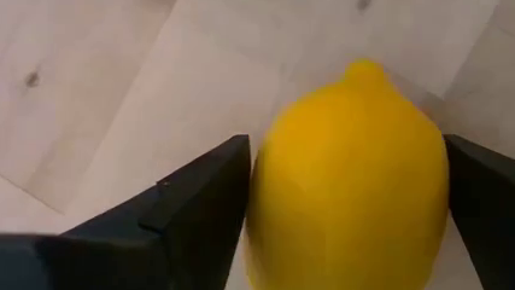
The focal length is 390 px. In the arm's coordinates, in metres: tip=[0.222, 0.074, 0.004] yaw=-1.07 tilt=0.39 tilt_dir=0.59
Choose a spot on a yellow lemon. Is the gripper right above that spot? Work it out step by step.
Yellow lemon: pixel (350, 170)
Spot straight below the gripper: (345, 158)
Offset right in the image: about 0.000 m
Offset up in the image: about 0.001 m
Image right, in the arm's axes = (cos(yaw), sin(yaw)) = (cos(-1.07), sin(-1.07)) = (0.480, -0.877)
Image up, in the arm's axes = (-sin(yaw), cos(yaw)) = (0.877, 0.480)
Move = offset right * image right + offset up * image up = 0.000 * (0.480, -0.877) + 0.001 * (0.877, 0.480) = (0.001, 0.000) m
New position = tip + move = (0.222, 0.074) + (0.001, 0.000) = (0.223, 0.074) m
Distance to move = sqrt(0.001^2 + 0.000^2) = 0.001 m
Lined up (within 0.02 m)? 0.001 < 0.02, so yes
